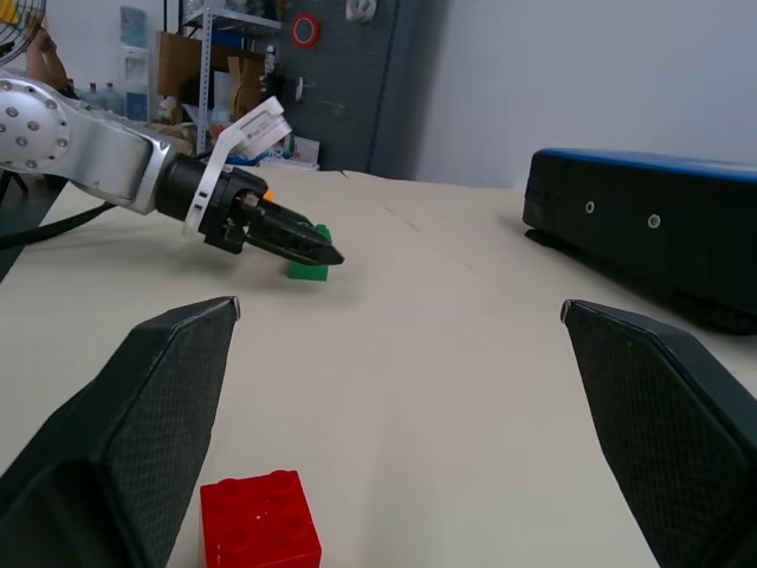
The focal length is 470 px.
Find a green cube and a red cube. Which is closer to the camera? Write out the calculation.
Green cube: at (309, 271), depth ≈ 38.8 cm
Red cube: at (261, 523), depth ≈ 13.9 cm
Depths: 13.9 < 38.8
Closer to the camera: red cube
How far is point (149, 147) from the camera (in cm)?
32.6
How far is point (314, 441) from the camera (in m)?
0.221
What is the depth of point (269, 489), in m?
0.150
